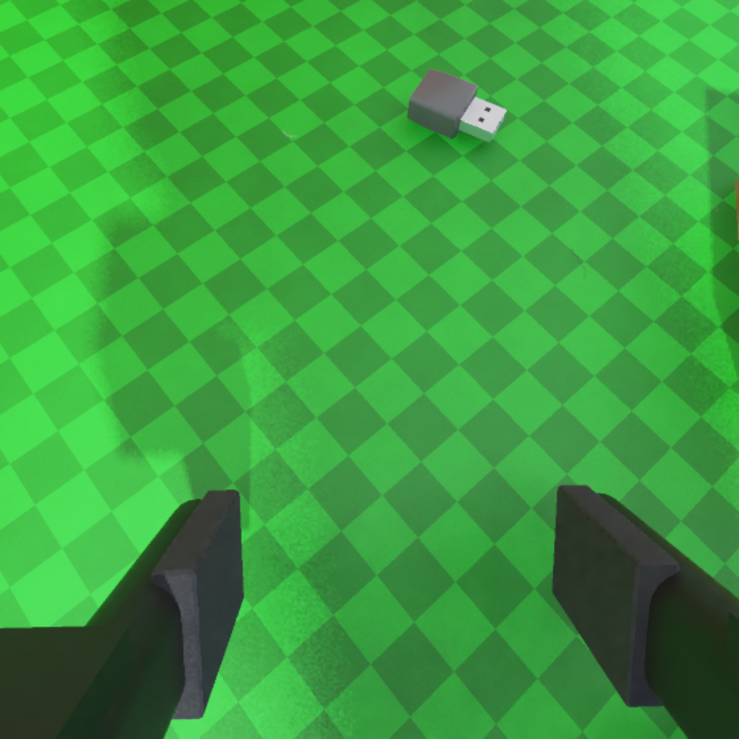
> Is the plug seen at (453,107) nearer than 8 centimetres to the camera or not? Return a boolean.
False
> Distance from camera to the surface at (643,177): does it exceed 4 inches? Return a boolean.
True
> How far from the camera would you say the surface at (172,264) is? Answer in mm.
164 millimetres
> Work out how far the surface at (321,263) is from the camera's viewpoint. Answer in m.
0.166 metres
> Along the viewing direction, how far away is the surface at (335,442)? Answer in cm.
14.4 centimetres
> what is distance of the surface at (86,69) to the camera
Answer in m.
0.194 metres
